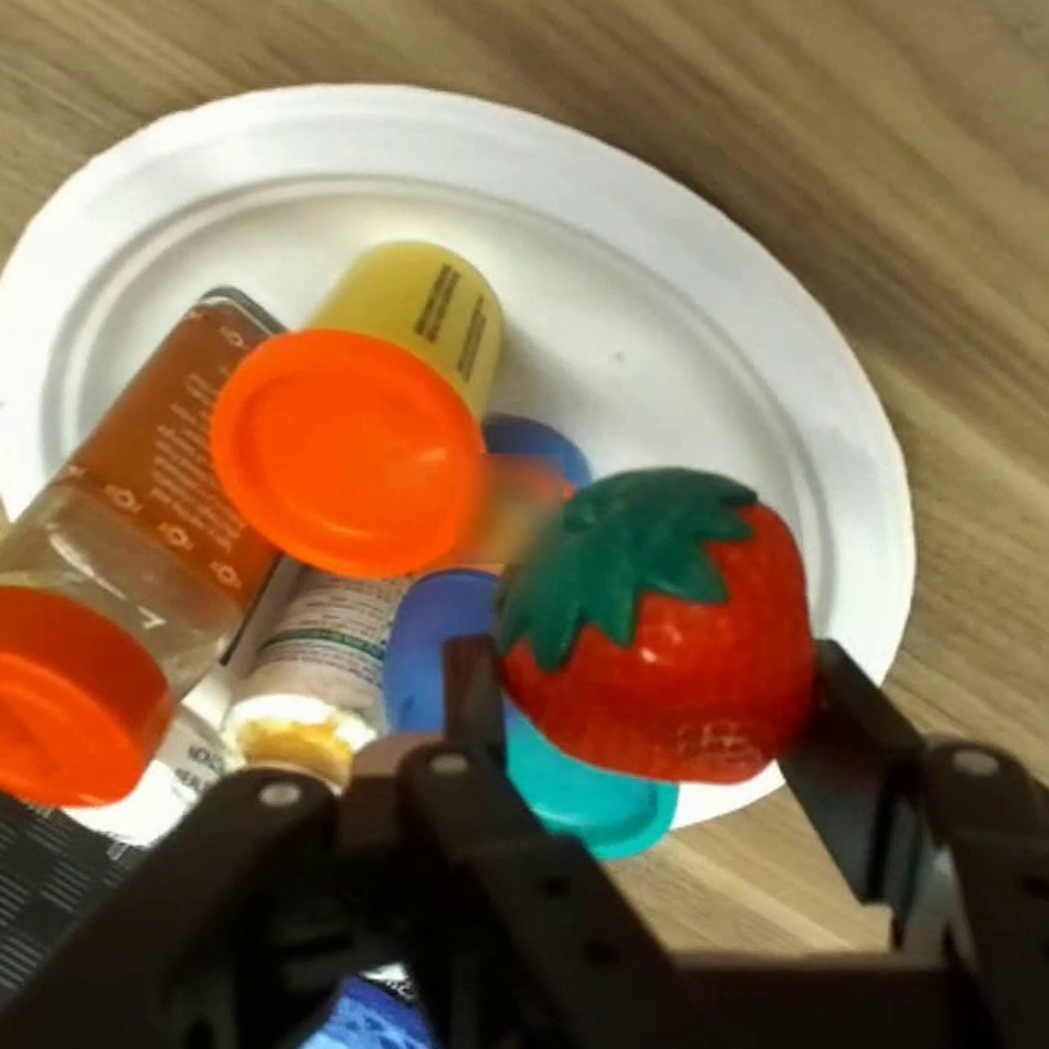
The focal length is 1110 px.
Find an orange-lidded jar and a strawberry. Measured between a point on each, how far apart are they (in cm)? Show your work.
Orange-lidded jar: at (69, 651), depth ~ 18.6 cm
Strawberry: at (657, 648), depth ~ 15.1 cm
Offset across the image ~ 9.2 cm
Depth offset = 18.6 - 15.1 = 3.5 cm
Distance = sqrt(offset across the image**2 + depth offset**2) = sqrt(9.2**2 + 3.5**2) = 9.8 cm
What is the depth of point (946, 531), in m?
0.244
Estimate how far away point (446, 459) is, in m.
0.198
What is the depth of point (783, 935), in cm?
36.4
